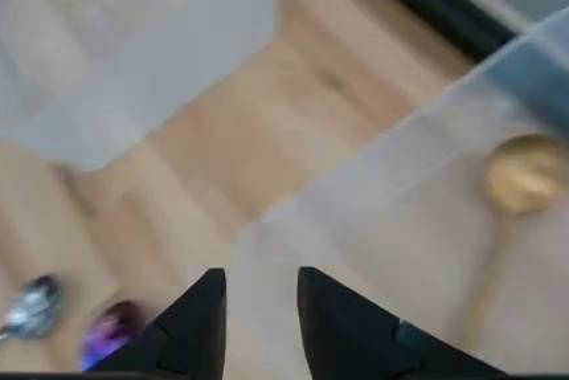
If the camera wanted to lean toward the gold spoon located at <535, 162>, which way would it lean, left or right?
Answer: right
Suppose the gold spoon located at <535, 162> is slid to the right in the camera's view while the gripper stays still. Relative to the gripper, is the gold spoon located at <535, 162> moving away from it or toward it?
Answer: away from it
